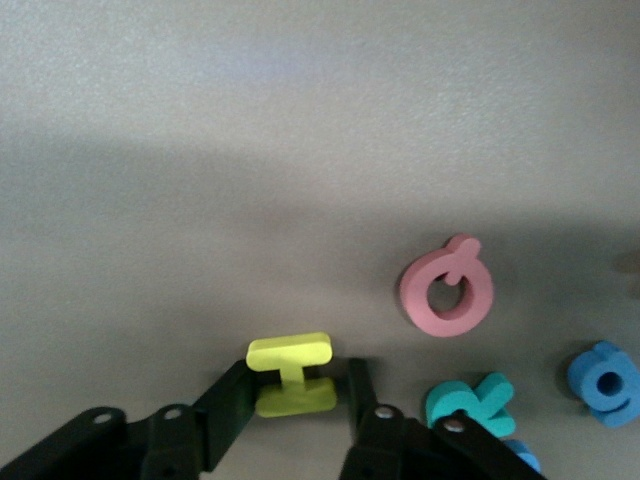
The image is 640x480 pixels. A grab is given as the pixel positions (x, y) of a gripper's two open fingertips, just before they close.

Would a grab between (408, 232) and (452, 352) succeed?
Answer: Yes

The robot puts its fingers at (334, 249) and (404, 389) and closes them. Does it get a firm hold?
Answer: No

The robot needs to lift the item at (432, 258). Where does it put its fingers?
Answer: [[392, 339], [506, 230]]

